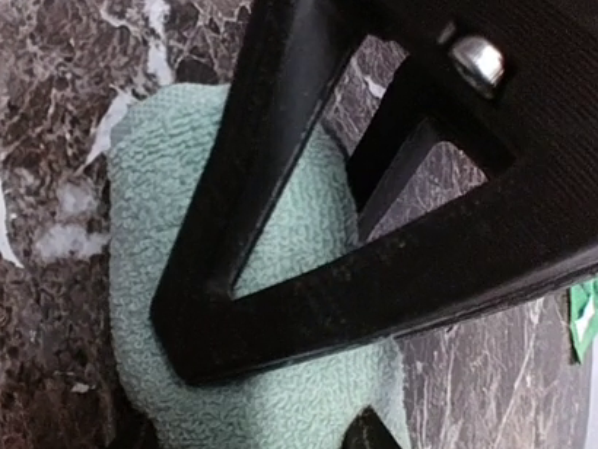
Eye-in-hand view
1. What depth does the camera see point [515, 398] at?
Roughly 10.7 inches.
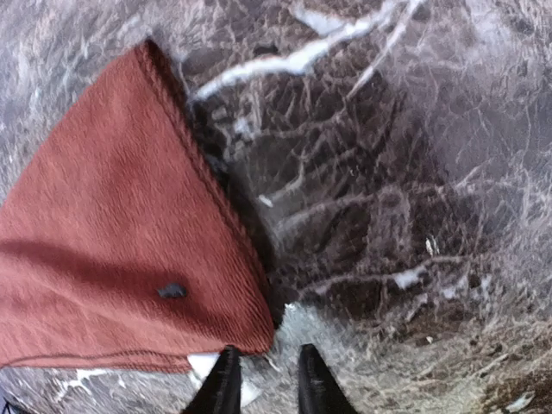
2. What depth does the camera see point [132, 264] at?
Roughly 4.9 inches.
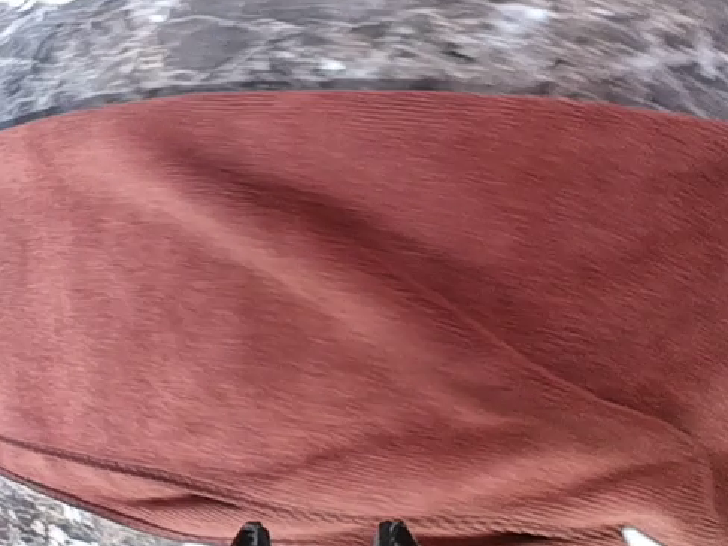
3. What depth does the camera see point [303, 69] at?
Roughly 5.6 inches.
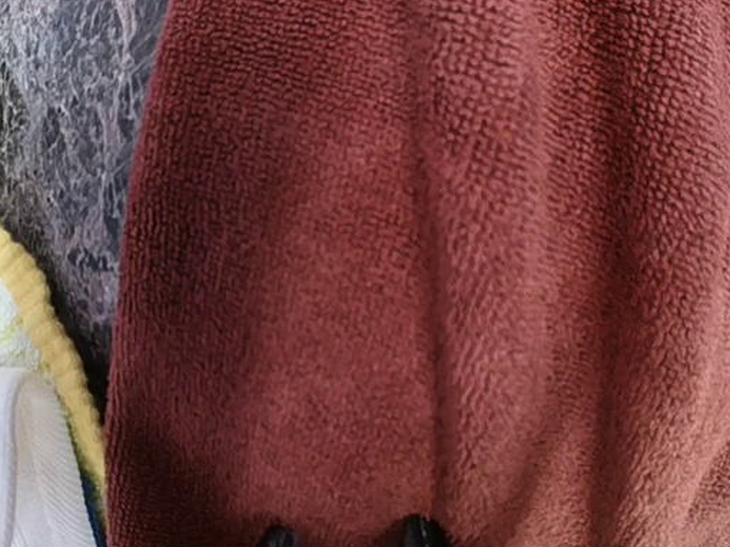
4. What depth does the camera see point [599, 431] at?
Roughly 2.9 inches.
